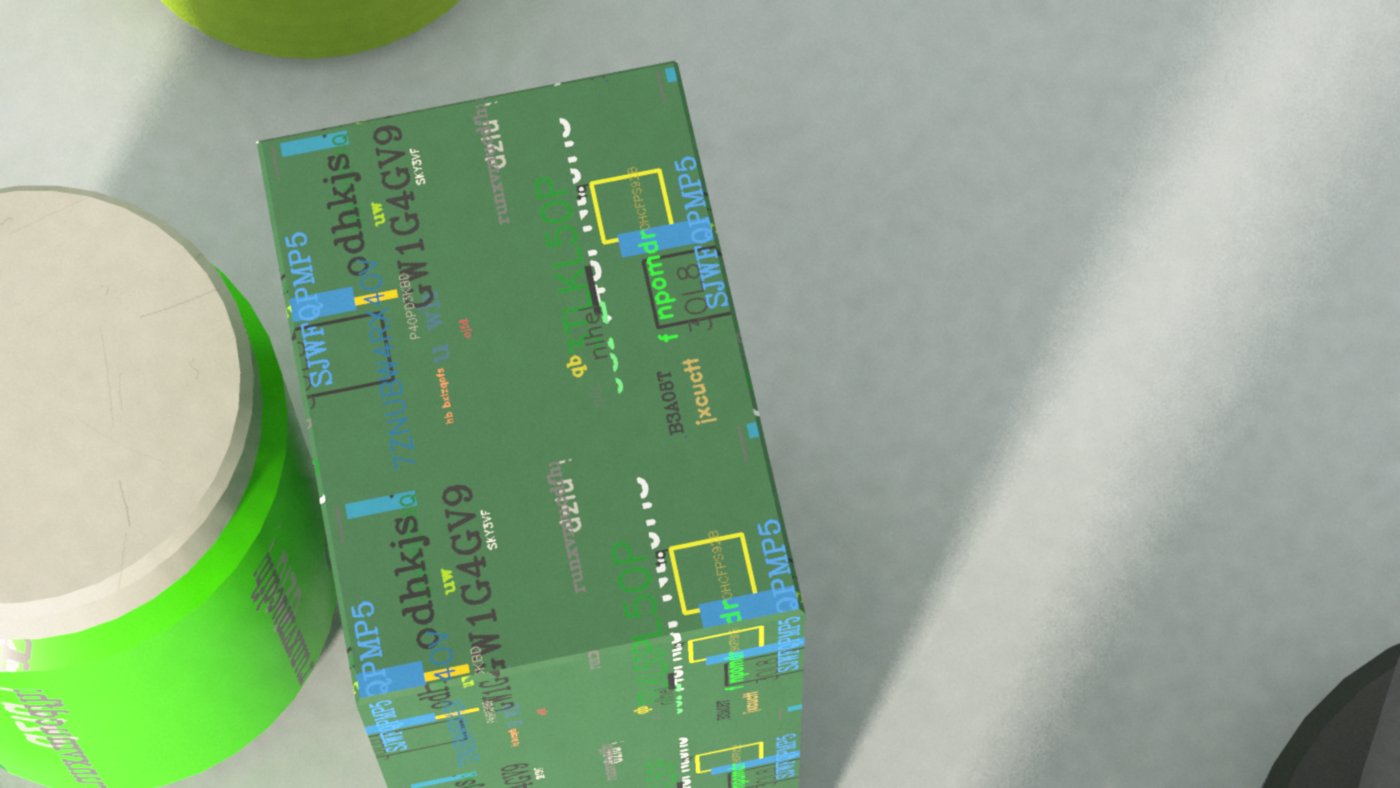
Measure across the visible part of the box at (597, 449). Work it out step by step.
Physical size ≈ 6.7 cm
Edge pixels: (320, 502), (759, 419)
Size in pixels = √((759 − 320)² + (502 − 419)²) = 447 px
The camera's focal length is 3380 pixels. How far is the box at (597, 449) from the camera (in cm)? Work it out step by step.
Distance from the camera = focal length × physical size / size in pixels = 3380 × 6.7 / 447 = 50.7 cm
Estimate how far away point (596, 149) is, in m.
0.530
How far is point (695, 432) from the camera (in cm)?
51.2
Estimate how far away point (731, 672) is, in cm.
52.1
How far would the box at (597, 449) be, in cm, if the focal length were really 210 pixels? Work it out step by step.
Distance from the camera = focal length × physical size / size in pixels = 210 × 6.7 / 447 = 3.1 cm
